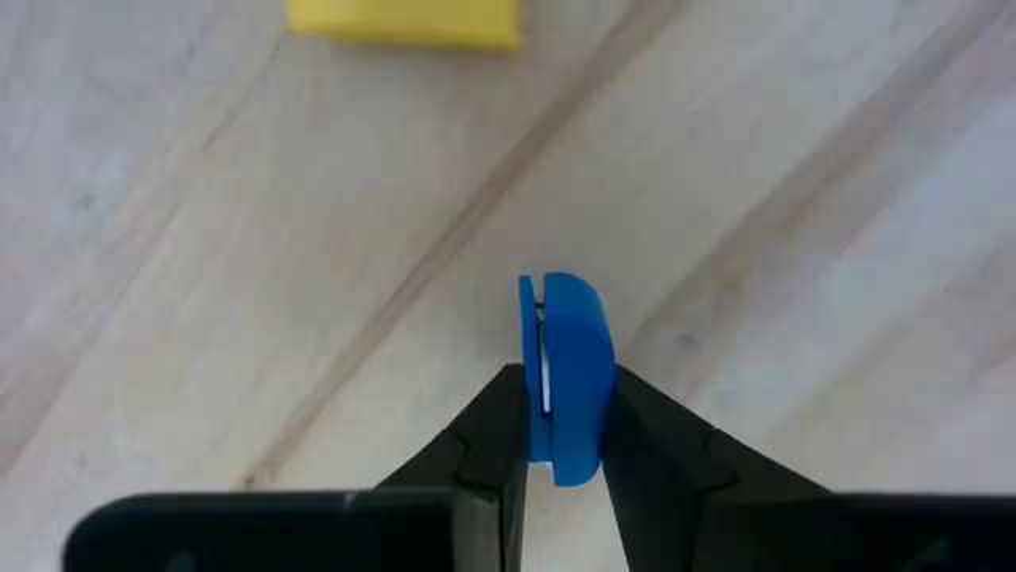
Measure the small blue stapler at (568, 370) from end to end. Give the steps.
Real span ≈ 4.1 cm
Opposite edges: (562, 273), (577, 485)
Apparent span = √((577 − 562)² + (485 − 273)²) = 213 px
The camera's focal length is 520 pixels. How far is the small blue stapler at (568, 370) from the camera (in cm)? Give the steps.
Depth = focal length × real span / apparent span = 520 × 4.1 / 213 = 10.0 cm
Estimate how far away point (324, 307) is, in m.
0.120
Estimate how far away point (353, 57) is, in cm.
10.2
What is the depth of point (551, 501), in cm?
13.9
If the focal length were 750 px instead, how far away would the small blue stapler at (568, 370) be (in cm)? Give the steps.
Depth = focal length × real span / apparent span = 750 × 4.1 / 213 = 14.4 cm
